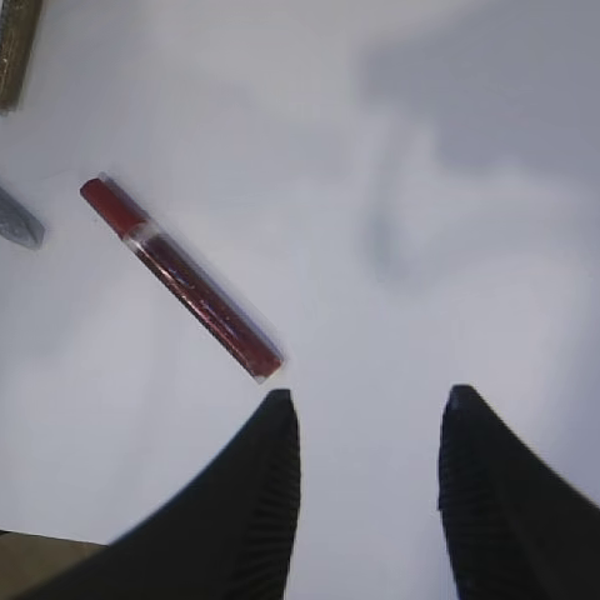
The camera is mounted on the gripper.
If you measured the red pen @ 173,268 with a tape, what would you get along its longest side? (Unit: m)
0.130m.
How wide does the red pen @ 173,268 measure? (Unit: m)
0.017m.
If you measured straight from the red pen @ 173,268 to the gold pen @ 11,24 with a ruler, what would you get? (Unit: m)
0.142m.
